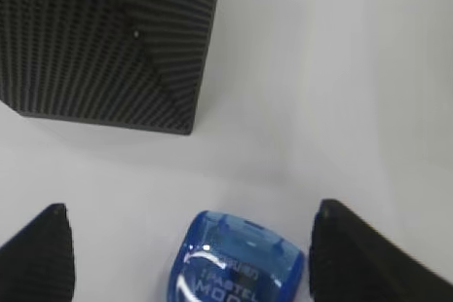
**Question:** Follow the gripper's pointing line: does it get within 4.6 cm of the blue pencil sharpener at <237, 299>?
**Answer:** yes

